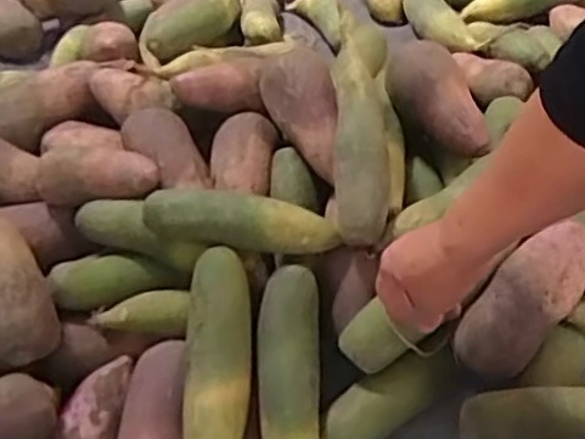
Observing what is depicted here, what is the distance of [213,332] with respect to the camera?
2.225 ft

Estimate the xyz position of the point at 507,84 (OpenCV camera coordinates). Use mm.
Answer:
(284, -178, 957)

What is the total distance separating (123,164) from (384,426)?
0.38 m

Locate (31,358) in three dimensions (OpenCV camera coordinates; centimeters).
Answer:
(-22.6, 12.1, 71.4)

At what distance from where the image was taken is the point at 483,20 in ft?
3.73

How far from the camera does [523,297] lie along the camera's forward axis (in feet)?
2.07

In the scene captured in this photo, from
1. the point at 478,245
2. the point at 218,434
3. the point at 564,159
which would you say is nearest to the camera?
the point at 564,159

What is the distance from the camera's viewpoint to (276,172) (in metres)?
0.80

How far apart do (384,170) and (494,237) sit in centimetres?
25.1

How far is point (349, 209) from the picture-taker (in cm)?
70.8

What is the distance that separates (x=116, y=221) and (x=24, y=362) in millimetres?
160

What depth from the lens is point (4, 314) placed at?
703mm

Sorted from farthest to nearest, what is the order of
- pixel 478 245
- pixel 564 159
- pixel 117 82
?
pixel 117 82 > pixel 478 245 > pixel 564 159

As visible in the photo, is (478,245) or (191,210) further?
(191,210)

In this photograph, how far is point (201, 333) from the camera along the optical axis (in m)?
0.68

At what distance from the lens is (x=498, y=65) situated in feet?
3.23

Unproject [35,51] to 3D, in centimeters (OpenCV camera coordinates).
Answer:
(-39.7, -26.6, 124.4)

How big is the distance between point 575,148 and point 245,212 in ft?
1.29

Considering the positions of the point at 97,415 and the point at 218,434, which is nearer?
the point at 218,434

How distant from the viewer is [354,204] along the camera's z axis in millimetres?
706

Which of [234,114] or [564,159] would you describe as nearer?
[564,159]

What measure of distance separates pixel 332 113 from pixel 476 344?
284 millimetres
